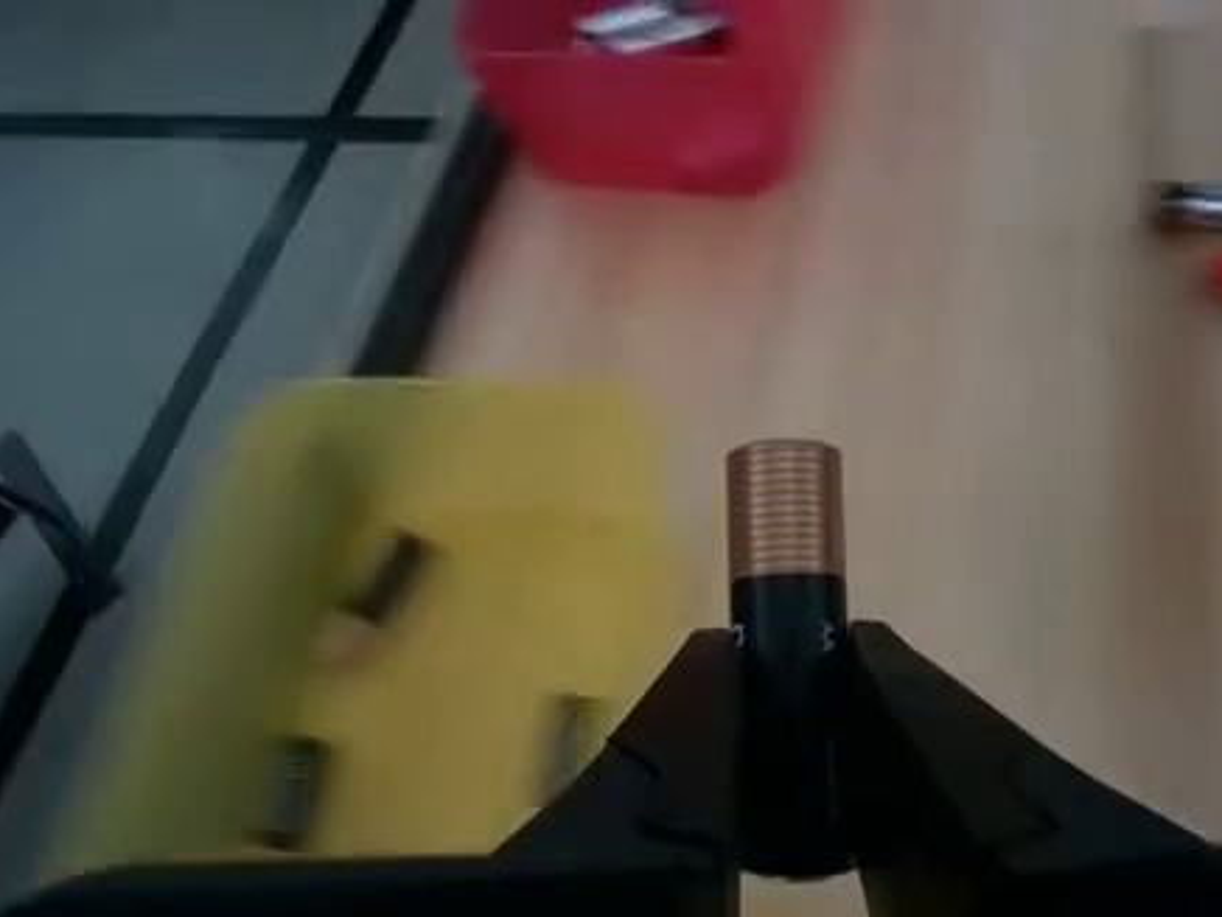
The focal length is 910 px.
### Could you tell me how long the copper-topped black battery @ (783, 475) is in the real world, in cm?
Somewhere around 4.6 centimetres.

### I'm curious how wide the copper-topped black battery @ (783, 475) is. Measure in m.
I'd put it at 0.012 metres.

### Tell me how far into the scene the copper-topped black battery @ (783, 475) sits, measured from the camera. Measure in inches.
The copper-topped black battery @ (783, 475) sits about 4.0 inches away.

